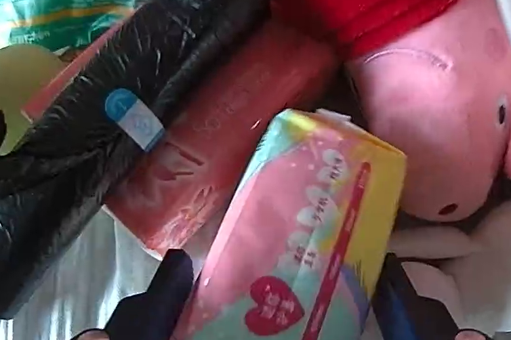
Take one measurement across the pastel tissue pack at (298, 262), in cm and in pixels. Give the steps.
True span: about 4.3 cm
Edge pixels: (216, 235), (376, 288)
Span in pixels = sqrt((376 - 216)^2 + (288 - 235)^2) = 169 px
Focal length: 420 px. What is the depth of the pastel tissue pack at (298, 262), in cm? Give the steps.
Distance from the camera = focal length * true span / span in pixels = 420 * 4.3 / 169 = 10.7 cm
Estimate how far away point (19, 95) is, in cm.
16.1
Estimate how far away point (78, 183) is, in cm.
11.3
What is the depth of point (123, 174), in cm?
12.5
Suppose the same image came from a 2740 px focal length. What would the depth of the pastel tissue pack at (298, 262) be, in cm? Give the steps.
Distance from the camera = focal length * true span / span in pixels = 2740 * 4.3 / 169 = 69.7 cm
